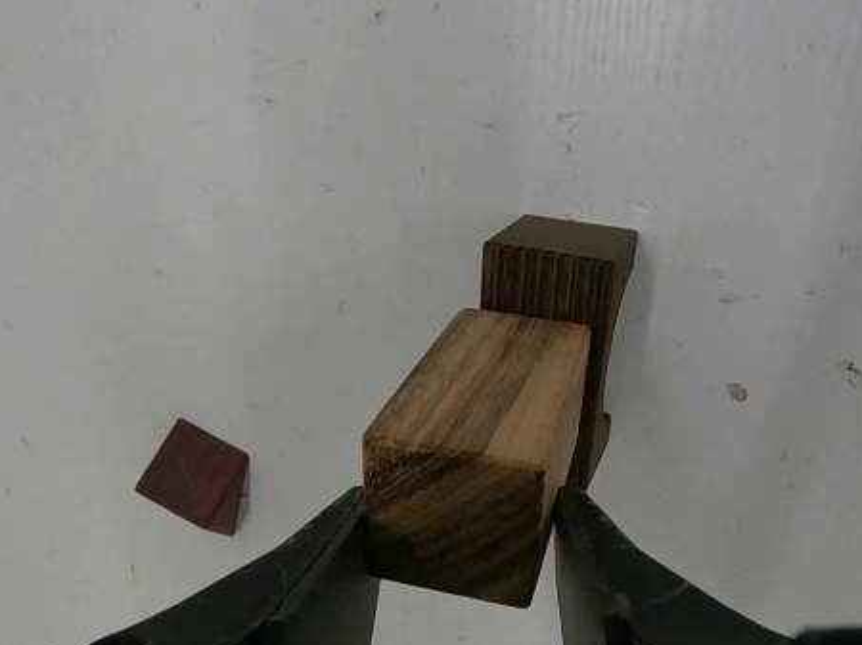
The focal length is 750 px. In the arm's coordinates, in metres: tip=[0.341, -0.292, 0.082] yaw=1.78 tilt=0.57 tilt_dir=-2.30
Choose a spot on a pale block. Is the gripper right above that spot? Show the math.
Pale block: pixel (466, 441)
Spot straight below the gripper: (464, 503)
Error right in the picture ≈ 0.009 m
Error up in the picture ≈ 0.025 m
Picture right, in the arm's axes = (cos(yaw), sin(yaw)) = (cos(1.78), sin(1.78)) = (-0.208, 0.978)
Picture up, in the arm's axes = (-sin(yaw), cos(yaw)) = (-0.978, -0.208)
Move = error right × picture right + error up × picture up = 0.009 × (-0.208, 0.978) + 0.025 × (-0.978, -0.208) = (-0.026, 0.004) m
Target = tip + move = (0.341, -0.292) + (-0.026, 0.004) = (0.315, -0.288) m
Distance to move = √((-0.026)² + 0.004²) = 0.026 m
Lined up (within 0.02 m)? 0.026 ≥ 0.02, so no
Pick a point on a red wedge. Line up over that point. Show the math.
Red wedge: pixel (192, 473)
Spot straight below the gripper: (464, 503)
Error right in the picture ≈ -0.125 m
Error up in the picture ≈ -0.046 m (measured in the arm's xy plane; from this camera angle, the point appears above the landing spot)
Picture right, in the arm's axes = (cos(yaw), sin(yaw)) = (cos(1.78), sin(1.78)) = (-0.208, 0.978)
Picture up, in the arm's axes = (-sin(yaw), cos(yaw)) = (-0.978, -0.208)
Move = error right × picture right + error up × picture up = -0.125 × (-0.208, 0.978) + (-0.046) × (-0.978, -0.208) = (0.071, -0.113) m
Target = tip + move = (0.341, -0.292) + (0.071, -0.113) = (0.412, -0.405) m
Distance to move = √(0.071² + (-0.113)²) = 0.133 m
Lined up to begin with (within 0.02 m)? 0.133 ≥ 0.02, so no
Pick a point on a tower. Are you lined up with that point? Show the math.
Tower: pixel (556, 268)
Spot straight below the gripper: (464, 503)
Error right in the picture ≈ 0.008 m
Error up in the picture ≈ 0.040 m
Picture right, in the arm's axes = (cos(yaw), sin(yaw)) = (cos(1.78), sin(1.78)) = (-0.208, 0.978)
Picture up, in the arm's axes = (-sin(yaw), cos(yaw)) = (-0.978, -0.208)
Move = error right × picture right + error up × picture up = 0.008 × (-0.208, 0.978) + 0.040 × (-0.978, -0.208) = (-0.041, 0.000) m
Target = tip + move = (0.341, -0.292) + (-0.041, 0.000) = (0.300, -0.292) m
Distance to move = √((-0.041)² + 0.000²) = 0.041 m
Lined up (within 0.02 m)? 0.041 ≥ 0.02, so no
